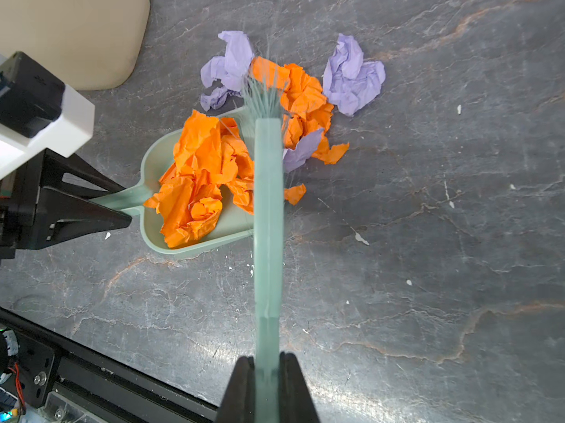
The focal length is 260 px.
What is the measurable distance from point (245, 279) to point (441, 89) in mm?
272

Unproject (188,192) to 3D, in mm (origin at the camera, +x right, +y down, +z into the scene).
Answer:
(-86, -16, 234)

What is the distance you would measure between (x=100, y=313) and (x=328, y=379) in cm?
29.2

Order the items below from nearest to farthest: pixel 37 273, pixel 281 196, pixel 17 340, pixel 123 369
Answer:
pixel 281 196
pixel 123 369
pixel 17 340
pixel 37 273

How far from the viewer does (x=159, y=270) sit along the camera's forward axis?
31.6 centimetres

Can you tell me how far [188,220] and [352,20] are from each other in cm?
28.9

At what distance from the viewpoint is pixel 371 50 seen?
0.31 m

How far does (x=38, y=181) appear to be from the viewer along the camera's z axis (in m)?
0.19

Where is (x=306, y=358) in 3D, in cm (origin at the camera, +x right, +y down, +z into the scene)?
(2.2, 13.4, 25.5)

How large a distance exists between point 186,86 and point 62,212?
242mm

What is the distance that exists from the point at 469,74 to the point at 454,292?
0.20 m

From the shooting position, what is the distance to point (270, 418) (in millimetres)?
75

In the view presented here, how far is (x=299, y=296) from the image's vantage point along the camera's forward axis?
268 millimetres

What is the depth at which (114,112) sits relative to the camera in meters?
0.39

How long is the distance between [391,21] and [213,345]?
0.39 meters

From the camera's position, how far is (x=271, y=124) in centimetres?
9.3

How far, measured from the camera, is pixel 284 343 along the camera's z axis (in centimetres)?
26.2

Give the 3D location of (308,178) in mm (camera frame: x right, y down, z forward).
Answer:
(27, -34, 294)

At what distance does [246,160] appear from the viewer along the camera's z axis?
0.820 ft

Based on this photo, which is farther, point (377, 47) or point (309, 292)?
point (377, 47)

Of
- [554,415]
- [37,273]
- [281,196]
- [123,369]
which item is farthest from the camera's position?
[37,273]

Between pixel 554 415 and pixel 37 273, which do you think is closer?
pixel 554 415

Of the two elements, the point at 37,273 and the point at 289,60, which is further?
the point at 37,273
